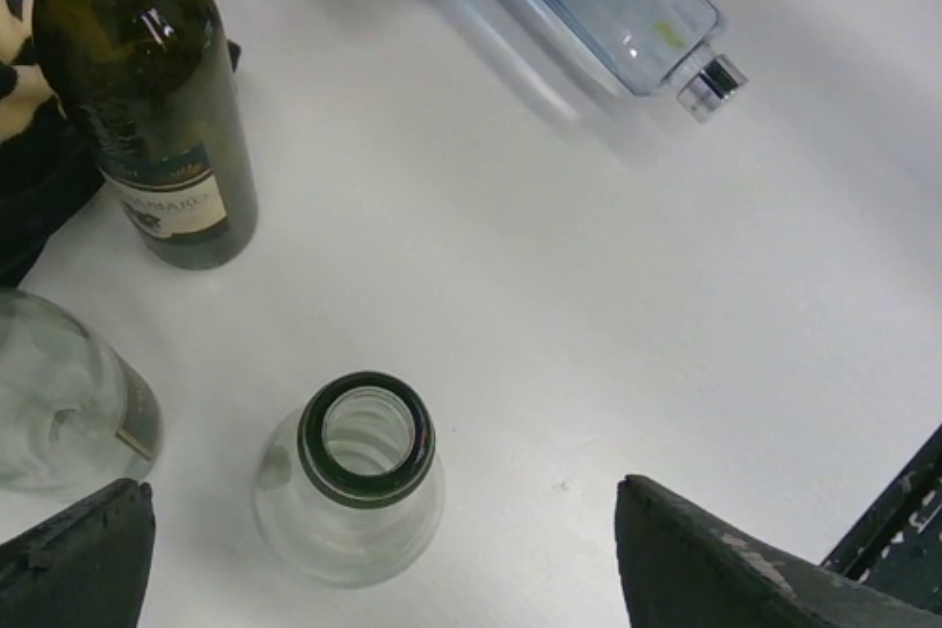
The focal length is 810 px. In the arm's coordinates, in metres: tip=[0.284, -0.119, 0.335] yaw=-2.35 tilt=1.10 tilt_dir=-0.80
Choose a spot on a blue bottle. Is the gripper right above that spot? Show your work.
Blue bottle: at (638, 14)
Where the gripper would land: (376, 503)
Gap right in the picture ~ 0.162 m
Gap up in the picture ~ 0.307 m
Picture right, in the arm's axes = (cos(yaw), sin(yaw)) = (cos(-2.35), sin(-2.35)) = (-0.703, -0.711)
Picture up, in the arm's axes = (-sin(yaw), cos(yaw)) = (0.711, -0.703)
Move = gap right * picture right + gap up * picture up = 0.162 * (-0.703, -0.711) + 0.307 * (0.711, -0.703) = (0.104, -0.331) m
Goal = tip + move = (0.284, -0.119) + (0.104, -0.331) = (0.388, -0.450) m
Length of the move = sqrt(0.104**2 + (-0.331)**2) = 0.347 m
Lined up (within 0.02 m)? 0.347 >= 0.02, so no
